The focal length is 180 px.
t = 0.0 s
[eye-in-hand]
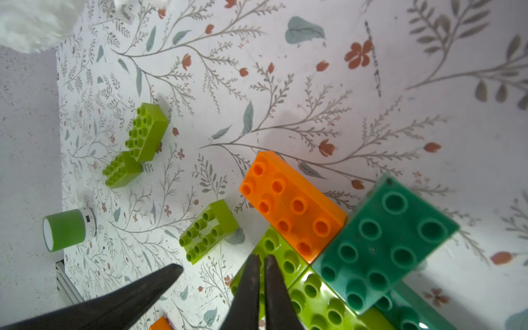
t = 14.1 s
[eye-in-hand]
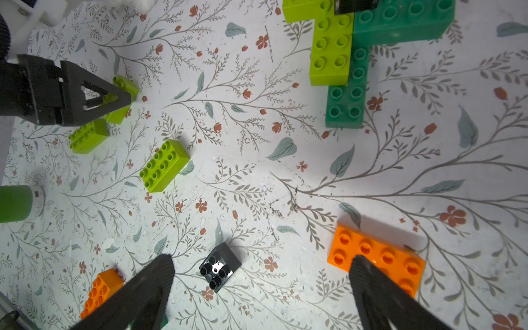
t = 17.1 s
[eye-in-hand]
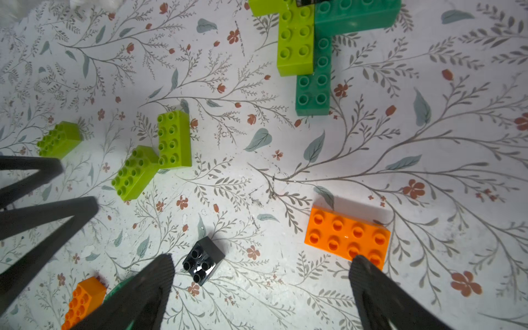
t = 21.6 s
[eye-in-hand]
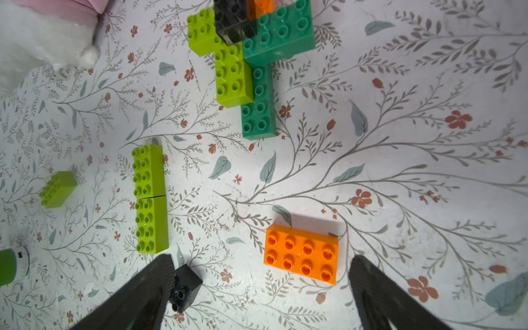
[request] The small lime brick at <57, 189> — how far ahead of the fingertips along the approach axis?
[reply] 0.195 m
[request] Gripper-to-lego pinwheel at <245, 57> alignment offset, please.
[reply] left: 0.017 m and up: 0.092 m
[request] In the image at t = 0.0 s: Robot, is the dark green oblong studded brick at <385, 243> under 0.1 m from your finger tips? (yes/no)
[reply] yes
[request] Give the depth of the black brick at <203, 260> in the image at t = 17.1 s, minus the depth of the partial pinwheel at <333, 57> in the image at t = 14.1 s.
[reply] 0.046 m
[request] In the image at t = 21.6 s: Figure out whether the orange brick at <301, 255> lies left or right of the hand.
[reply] right
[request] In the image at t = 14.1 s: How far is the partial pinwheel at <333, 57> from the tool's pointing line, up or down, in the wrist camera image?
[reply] up: 0.092 m
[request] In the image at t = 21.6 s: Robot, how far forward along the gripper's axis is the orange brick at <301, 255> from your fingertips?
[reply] 0.050 m
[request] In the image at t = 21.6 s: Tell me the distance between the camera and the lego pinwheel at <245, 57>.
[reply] 0.172 m
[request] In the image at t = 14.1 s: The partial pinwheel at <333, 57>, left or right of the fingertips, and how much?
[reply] right: 0.058 m
